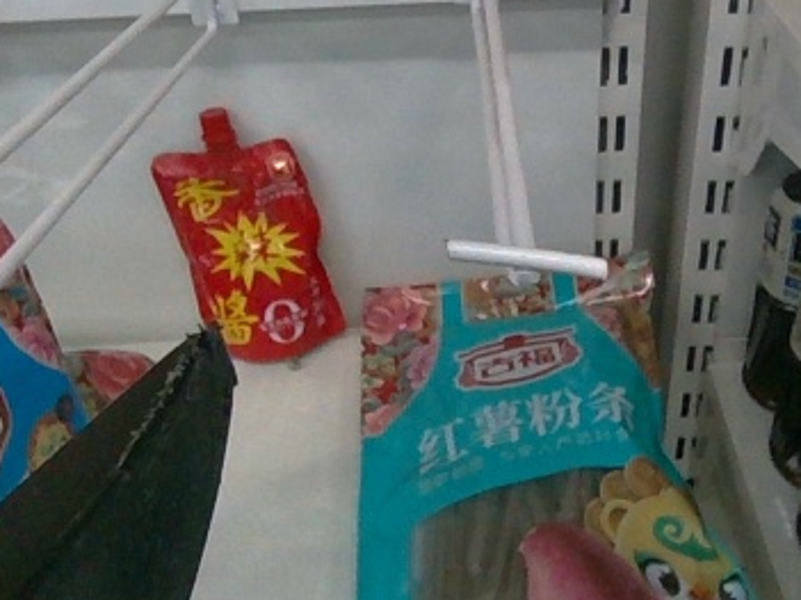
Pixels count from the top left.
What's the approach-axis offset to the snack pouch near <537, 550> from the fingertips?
0.209 metres.
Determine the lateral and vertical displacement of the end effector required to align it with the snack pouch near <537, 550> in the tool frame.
0.001 metres right / 0.311 metres down.
